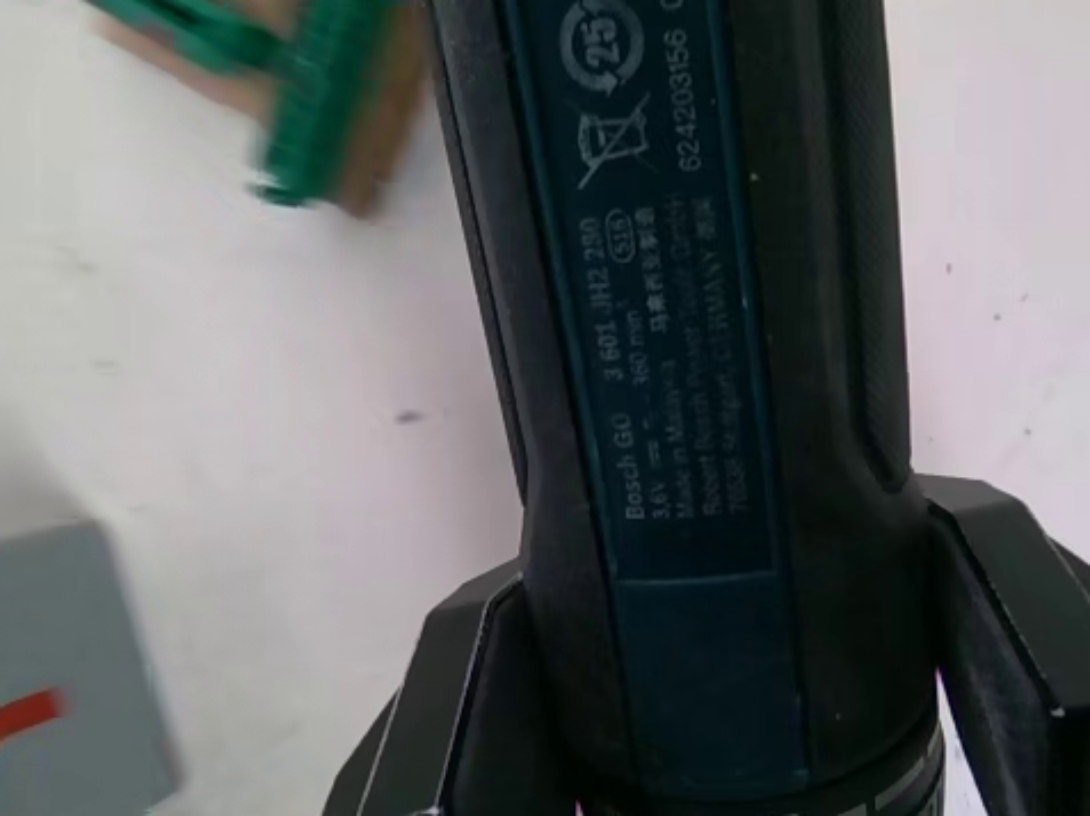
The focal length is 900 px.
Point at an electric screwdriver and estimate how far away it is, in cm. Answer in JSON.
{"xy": [666, 104], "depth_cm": 6.1}
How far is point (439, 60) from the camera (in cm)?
6.6
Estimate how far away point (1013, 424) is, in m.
0.144
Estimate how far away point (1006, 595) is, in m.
0.069
